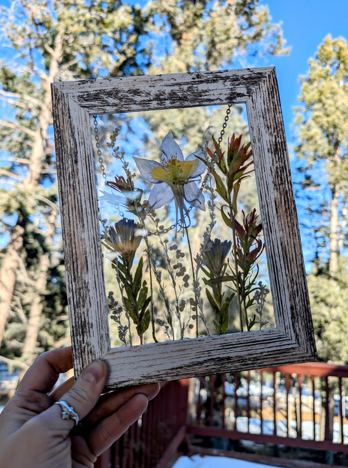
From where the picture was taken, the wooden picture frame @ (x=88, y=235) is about 12.4 in away.
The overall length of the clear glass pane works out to 6.4 in.
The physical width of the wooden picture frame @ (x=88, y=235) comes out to 6.4 in.
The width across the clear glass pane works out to 4.5 in.
